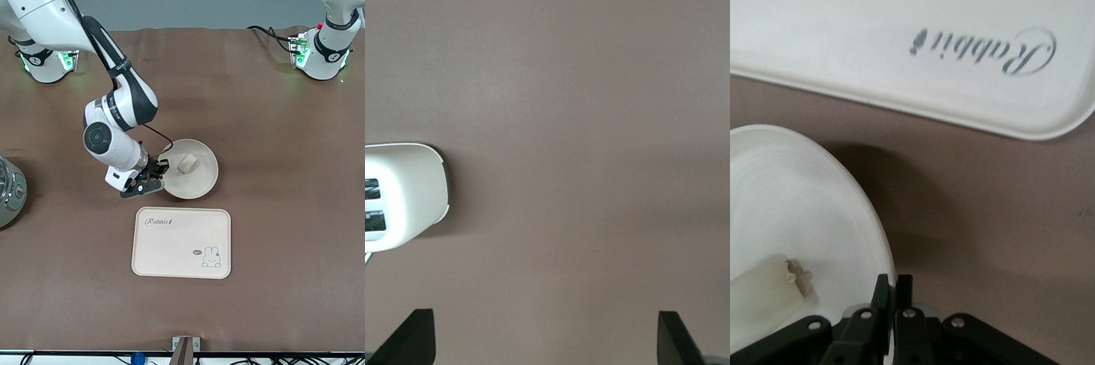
<question>Distance of the surface at (540,219) from the lens? Use centimetres.</question>
<answer>64.1 centimeters.</answer>
<question>Distance of the surface at (416,67) from the lens? Use centimetres.</question>
<answer>61.4 centimeters.</answer>
<question>Distance of the surface at (413,128) from the lens? Use centimetres.</question>
<answer>63.2 centimeters.</answer>
<question>Distance of the surface at (650,360) from the lens? Use centimetres.</question>
<answer>67.0 centimeters.</answer>
<question>Distance of the surface at (706,88) from the lens? Use centimetres.</question>
<answer>58.2 centimeters.</answer>
<question>Distance of the surface at (712,317) from the lens? Use centimetres.</question>
<answer>64.6 centimeters.</answer>
